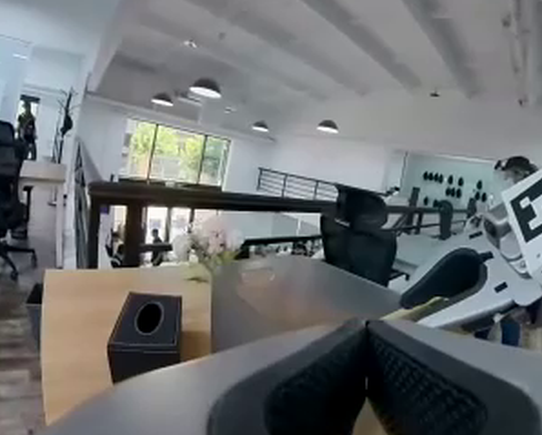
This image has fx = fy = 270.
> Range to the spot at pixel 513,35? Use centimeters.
198.4
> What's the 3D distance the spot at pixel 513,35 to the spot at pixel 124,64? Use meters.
7.908
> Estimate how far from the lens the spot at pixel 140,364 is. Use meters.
0.467
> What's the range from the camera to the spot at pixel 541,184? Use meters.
0.146
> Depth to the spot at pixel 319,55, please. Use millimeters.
5000
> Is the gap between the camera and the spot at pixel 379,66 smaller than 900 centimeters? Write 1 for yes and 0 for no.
1
